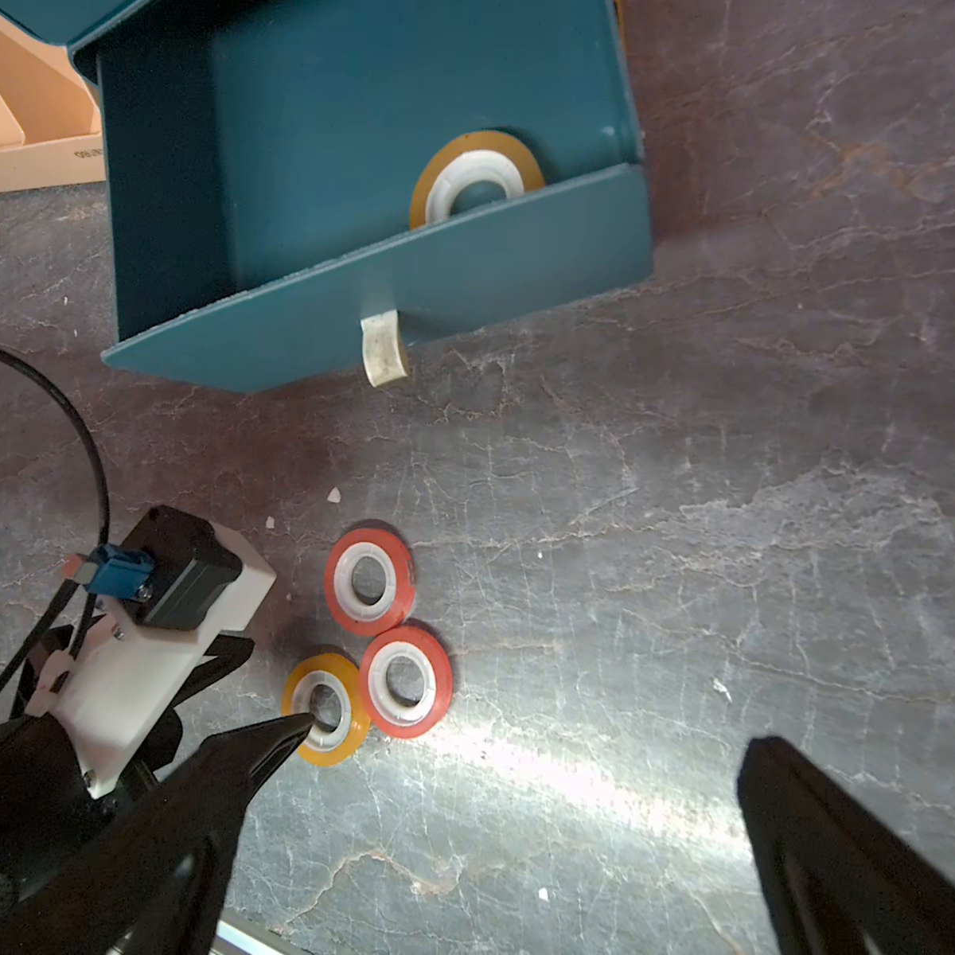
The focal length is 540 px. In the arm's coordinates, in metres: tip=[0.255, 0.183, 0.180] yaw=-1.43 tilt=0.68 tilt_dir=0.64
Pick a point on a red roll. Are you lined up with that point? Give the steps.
Red roll: at (411, 645)
Going straight down, the gripper lands at: (618, 628)
Error right in the picture ≈ -0.105 m
Error up in the picture ≈ -0.012 m
Picture right, in the arm's axes = (cos(yaw), sin(yaw)) = (cos(-1.43), sin(-1.43)) = (0.140, -0.990)
Picture up, in the arm's axes = (-sin(yaw), cos(yaw)) = (0.990, 0.140)
Move = error right × picture right + error up × picture up = -0.105 × (0.140, -0.990) + (-0.012) × (0.990, 0.140) = (-0.027, 0.102) m
Goal = tip + move = (0.255, 0.183) + (-0.027, 0.102) = (0.228, 0.285) m
Distance to move = √((-0.027)² + 0.102²) = 0.106 m
Lined up (within 0.02 m)? 0.106 ≥ 0.02, so no
